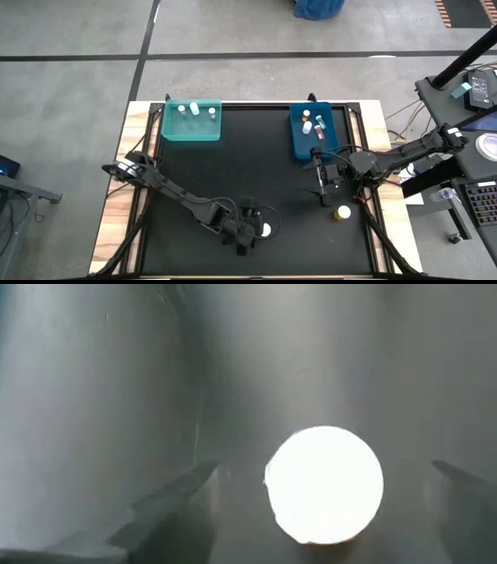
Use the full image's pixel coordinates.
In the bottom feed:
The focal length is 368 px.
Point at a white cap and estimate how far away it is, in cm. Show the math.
Pixel: (324, 482)
Opposite edges: (270, 501), (380, 470)
Apparent size = √((380 - 270)² + (501 - 470)²) = 114 px
Physical size ≈ 4.6 cm
Distance from the camera = focal length · physical size / apparent size = 368 · 4.6 / 114 = 14.8 cm
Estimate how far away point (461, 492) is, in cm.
8.7
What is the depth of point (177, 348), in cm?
25.0
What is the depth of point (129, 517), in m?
0.069
